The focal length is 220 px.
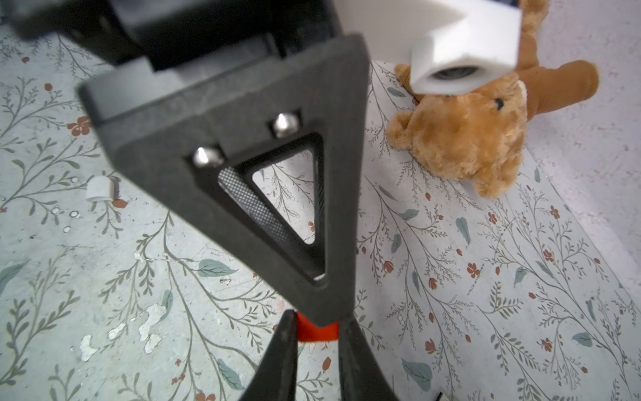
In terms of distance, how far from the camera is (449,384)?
8.27 inches

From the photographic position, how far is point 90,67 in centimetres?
22.8

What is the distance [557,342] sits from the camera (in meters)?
0.257

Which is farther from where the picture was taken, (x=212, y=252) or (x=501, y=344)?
(x=501, y=344)

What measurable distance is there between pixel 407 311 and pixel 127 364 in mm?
235

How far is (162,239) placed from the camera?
0.192 meters

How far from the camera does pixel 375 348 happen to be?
20.5 centimetres

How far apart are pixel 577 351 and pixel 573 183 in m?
0.247

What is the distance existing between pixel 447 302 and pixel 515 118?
0.188 m

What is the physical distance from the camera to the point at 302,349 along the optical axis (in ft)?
0.623

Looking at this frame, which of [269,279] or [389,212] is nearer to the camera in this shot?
[269,279]

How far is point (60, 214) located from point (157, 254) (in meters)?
0.080

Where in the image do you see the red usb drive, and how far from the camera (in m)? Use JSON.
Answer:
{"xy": [317, 333], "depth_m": 0.090}

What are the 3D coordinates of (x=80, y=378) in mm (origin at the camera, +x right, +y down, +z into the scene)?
(-161, 115, 151)

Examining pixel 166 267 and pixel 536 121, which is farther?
pixel 536 121

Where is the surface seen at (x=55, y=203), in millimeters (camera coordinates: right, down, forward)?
(-213, 5, 181)

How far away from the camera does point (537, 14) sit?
11.71 inches

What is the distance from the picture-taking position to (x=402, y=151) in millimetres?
297
